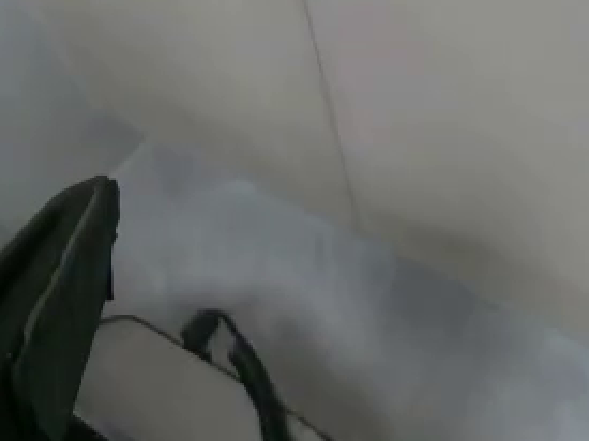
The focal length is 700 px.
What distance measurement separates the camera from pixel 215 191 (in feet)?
3.23

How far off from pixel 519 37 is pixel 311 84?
0.21 metres

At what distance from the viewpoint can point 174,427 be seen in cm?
62.4

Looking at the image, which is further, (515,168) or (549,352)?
(549,352)

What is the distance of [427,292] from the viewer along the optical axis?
2.668 feet

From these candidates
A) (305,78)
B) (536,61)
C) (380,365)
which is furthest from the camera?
(380,365)

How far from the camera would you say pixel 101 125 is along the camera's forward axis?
3.272ft

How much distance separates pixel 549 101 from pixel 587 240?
14.5cm

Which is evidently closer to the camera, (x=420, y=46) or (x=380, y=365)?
(x=420, y=46)

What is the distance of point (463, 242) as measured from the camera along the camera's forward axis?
2.054 feet

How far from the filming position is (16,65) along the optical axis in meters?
0.85

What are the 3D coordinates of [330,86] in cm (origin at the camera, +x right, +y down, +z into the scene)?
(3.0, -10.4, 54.3)

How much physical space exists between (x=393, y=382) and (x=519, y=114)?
43.8 centimetres

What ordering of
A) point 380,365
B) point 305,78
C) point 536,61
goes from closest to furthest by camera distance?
point 536,61
point 305,78
point 380,365

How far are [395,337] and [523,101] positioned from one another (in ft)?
1.47

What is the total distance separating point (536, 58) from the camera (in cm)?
38.1

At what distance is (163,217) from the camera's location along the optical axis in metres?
0.99

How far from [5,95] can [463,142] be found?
602 millimetres

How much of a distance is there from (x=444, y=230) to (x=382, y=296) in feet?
0.74

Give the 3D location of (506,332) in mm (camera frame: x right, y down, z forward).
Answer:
(233, 123, 751)

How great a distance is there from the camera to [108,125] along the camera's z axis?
1.00 m

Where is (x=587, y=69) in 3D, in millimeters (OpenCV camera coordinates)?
(157, -81, 363)

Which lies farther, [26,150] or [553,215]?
[26,150]
